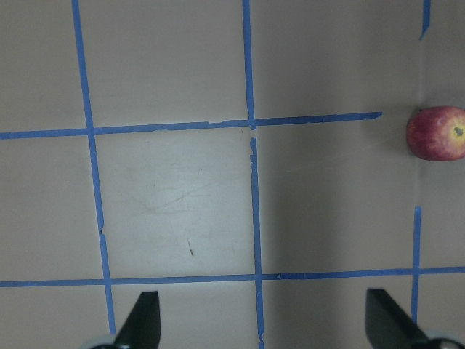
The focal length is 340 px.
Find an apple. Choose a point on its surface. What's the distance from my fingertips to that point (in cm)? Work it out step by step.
Where the fingertips would meet: pixel (260, 296), depth: about 16.0 cm
Apple: pixel (437, 129), depth: about 42.3 cm
Forward = object depth - fingertip depth = 42.3 - 16.0 = 26.3 cm
Right of the fingertips: about 24.2 cm
Down from the fingertips: about -11.6 cm
Distance = sqrt(forward^2 + right^2 + down^2) = sqrt(26.3^2 + 24.2^2 + (-11.6)^2) = 37.6 cm
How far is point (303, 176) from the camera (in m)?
0.50
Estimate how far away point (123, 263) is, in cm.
53.2
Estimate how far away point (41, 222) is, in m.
0.53
